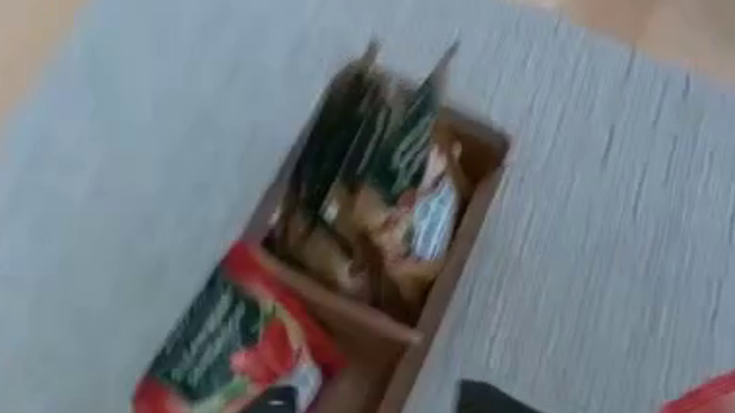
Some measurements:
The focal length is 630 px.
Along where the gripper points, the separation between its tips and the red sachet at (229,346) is 3.9 inches.
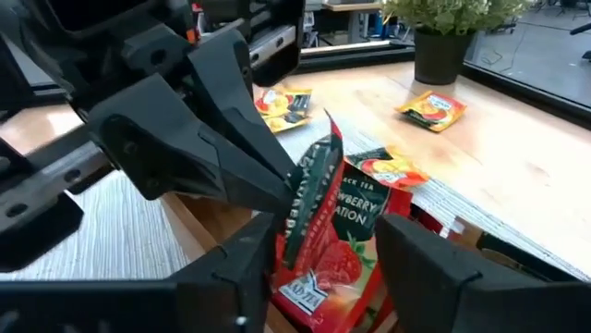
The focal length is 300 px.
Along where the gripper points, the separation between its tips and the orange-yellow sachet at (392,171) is 6.5 inches.
